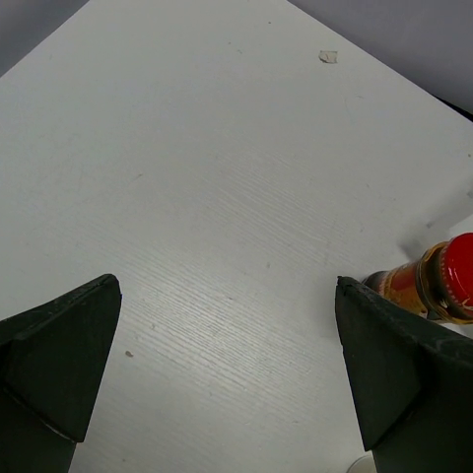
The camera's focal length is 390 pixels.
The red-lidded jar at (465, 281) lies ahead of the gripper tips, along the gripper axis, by 7 cm.
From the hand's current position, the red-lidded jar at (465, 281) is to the right.
